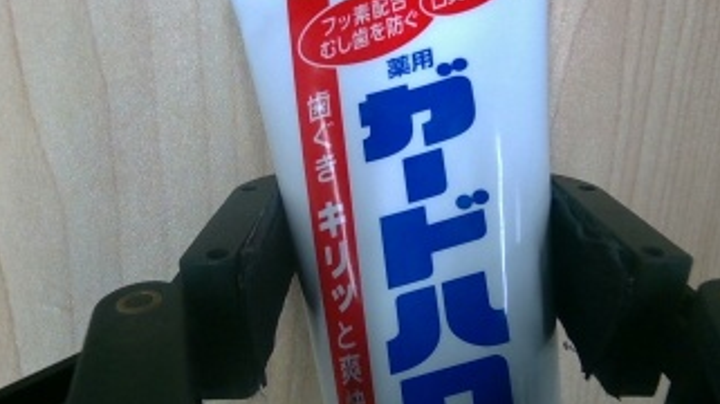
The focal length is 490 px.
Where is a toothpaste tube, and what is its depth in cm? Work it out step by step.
Location: (398, 43)
Opposite edges: (289, 223), (545, 216)
Span in the image = √((545 - 289)² + (223 - 216)²) = 256 px
Real span ≈ 4.2 cm
Depth = focal length × real span / span in the image = 490 × 4.2 / 256 = 8.0 cm
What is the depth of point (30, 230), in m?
0.106
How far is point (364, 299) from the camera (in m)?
0.074
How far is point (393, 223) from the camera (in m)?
0.075
